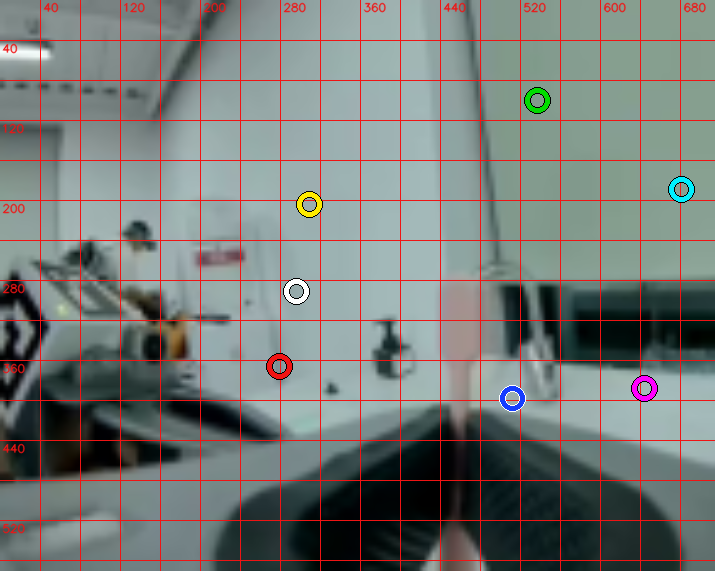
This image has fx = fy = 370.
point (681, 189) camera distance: 542 mm.
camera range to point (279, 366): 1719 mm.
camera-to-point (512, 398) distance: 660 mm.
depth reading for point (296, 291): 1496 mm.
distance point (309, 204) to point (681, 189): 1128 mm.
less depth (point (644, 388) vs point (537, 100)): Point (644, 388).
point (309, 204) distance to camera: 1327 mm.
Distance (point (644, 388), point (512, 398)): 239 mm.
